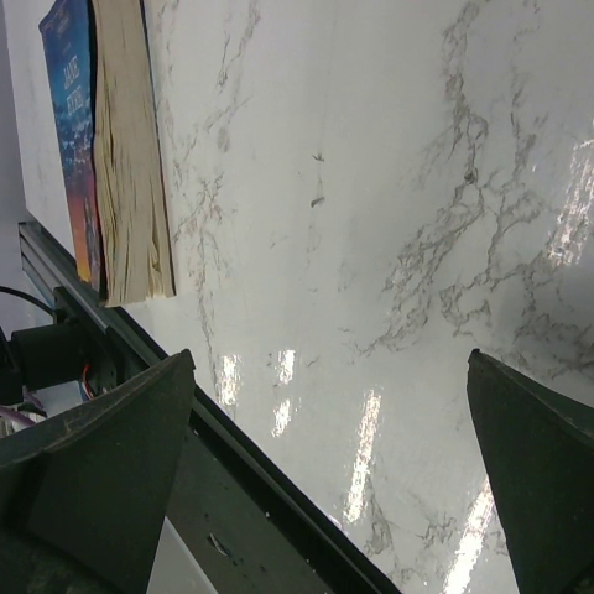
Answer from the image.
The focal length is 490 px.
[request] Which direction and how far sideways to align the fingertips with the dark blue Jane Eyre book (centimeters)?
[reply] left 17.9cm
[request] From the tips of the fingers, how far forward along the approach axis is the dark blue Jane Eyre book (centimeters)?
[reply] 27.0cm
